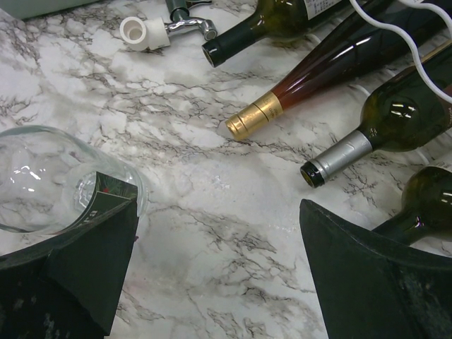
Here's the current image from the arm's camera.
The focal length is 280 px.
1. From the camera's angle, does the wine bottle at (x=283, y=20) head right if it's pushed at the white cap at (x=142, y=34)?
No.
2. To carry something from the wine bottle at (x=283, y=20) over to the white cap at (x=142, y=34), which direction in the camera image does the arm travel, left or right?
Left.
